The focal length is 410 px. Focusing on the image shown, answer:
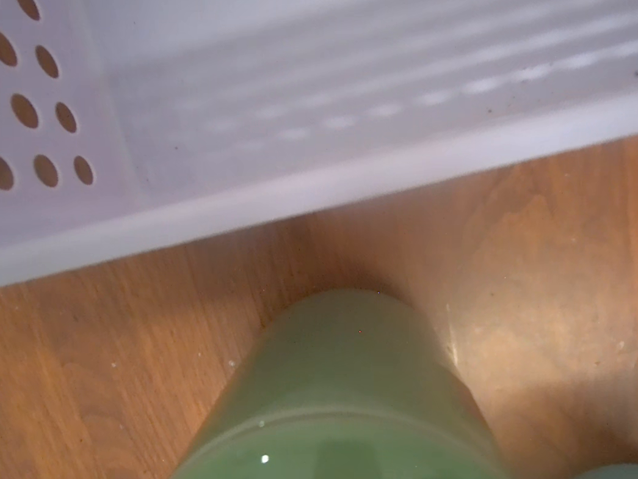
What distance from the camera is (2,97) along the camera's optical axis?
0.380 feet

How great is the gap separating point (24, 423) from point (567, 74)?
25.2 cm

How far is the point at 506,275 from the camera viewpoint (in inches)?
5.99

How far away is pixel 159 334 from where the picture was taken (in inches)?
6.69

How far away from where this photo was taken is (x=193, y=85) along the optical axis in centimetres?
15.3

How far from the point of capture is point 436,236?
153mm

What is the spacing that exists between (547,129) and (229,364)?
14.3 centimetres

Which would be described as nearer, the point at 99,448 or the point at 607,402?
the point at 607,402

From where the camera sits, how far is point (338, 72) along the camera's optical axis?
0.15 metres

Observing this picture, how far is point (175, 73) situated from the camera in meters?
0.15

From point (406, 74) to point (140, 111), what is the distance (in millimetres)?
96

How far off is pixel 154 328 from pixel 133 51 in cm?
9.7

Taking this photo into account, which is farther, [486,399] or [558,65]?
[486,399]

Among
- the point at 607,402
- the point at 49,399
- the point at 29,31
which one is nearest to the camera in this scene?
the point at 29,31

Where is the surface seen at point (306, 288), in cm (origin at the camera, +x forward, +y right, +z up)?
(16.1, -0.4, -1.9)

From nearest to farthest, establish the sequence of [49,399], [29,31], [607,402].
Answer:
[29,31]
[607,402]
[49,399]

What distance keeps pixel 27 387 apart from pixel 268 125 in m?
0.15

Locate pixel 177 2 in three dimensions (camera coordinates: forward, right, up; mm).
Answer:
(150, -47, 74)

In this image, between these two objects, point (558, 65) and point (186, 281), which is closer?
point (558, 65)

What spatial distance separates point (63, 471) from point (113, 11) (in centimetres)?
17.8

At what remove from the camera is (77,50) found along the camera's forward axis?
0.492 ft

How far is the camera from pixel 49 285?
0.17m

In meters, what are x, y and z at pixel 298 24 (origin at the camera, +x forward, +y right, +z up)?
(0.146, -0.006, 0.068)
